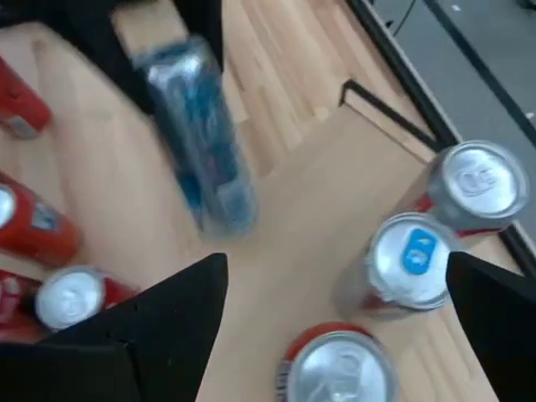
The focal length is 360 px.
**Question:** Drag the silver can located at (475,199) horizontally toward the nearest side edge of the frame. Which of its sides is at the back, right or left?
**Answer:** left

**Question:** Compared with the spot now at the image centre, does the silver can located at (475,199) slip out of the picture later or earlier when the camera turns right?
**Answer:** later

